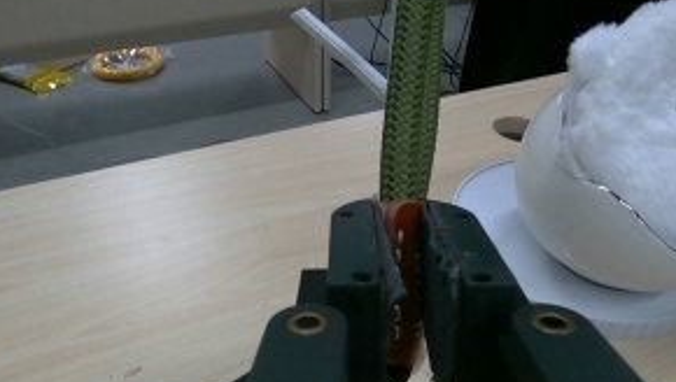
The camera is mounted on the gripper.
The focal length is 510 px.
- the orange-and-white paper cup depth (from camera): Can't see any orange-and-white paper cup
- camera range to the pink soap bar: Pink soap bar not found
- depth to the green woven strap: 106 mm
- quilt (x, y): Quilt not found
